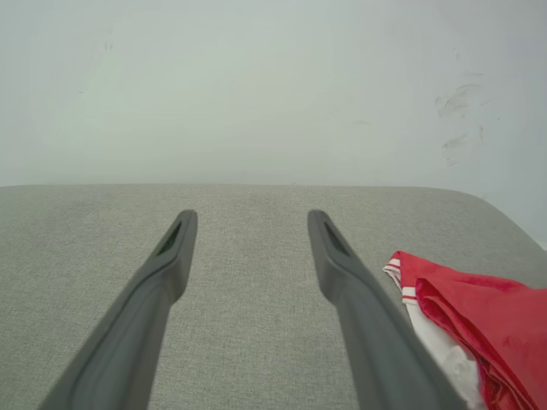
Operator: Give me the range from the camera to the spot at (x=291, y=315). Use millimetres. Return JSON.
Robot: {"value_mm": 277}
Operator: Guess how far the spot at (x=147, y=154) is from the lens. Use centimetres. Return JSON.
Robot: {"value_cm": 69.1}
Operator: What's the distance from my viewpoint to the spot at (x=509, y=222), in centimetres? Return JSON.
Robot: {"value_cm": 44.5}
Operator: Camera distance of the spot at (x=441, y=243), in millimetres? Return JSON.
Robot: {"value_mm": 375}
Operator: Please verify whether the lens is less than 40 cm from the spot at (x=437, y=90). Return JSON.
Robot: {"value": false}
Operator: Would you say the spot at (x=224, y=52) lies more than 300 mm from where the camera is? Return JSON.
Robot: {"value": true}
